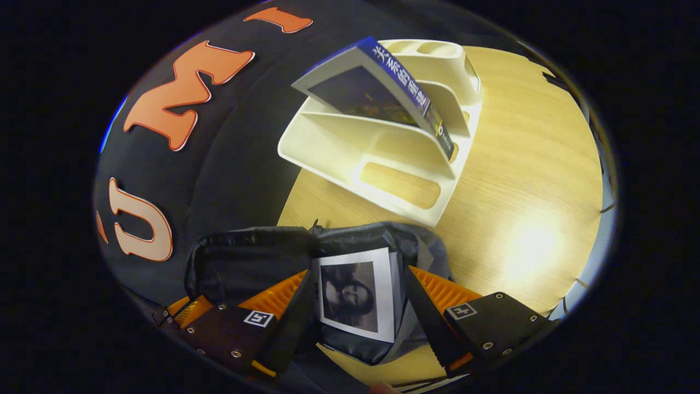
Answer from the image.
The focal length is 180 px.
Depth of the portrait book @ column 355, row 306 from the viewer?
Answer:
Maybe 23 cm.
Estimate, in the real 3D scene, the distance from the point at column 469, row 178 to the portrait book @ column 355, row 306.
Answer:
I'd say 28 cm.
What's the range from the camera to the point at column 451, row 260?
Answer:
It's about 20 cm away.
